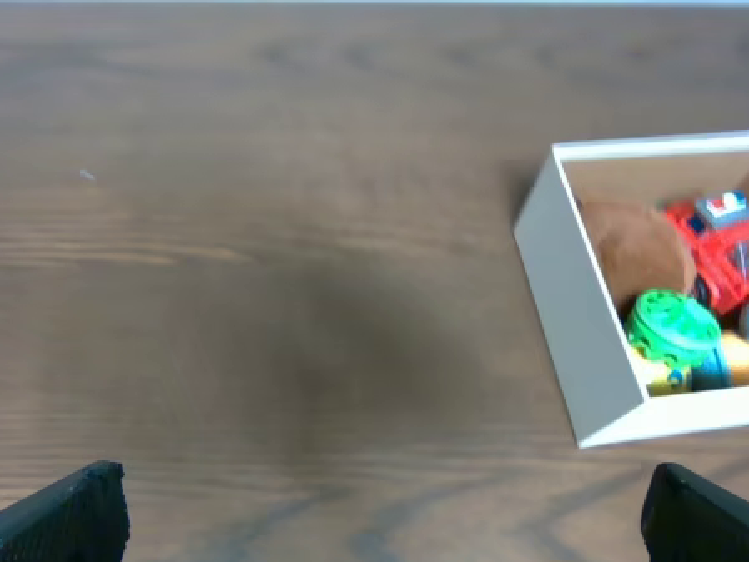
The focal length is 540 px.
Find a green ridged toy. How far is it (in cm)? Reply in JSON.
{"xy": [671, 327], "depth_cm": 32.8}
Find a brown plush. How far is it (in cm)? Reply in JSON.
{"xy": [638, 244], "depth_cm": 36.0}
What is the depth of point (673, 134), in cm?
53.8
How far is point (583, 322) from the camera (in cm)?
35.5
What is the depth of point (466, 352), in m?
0.411
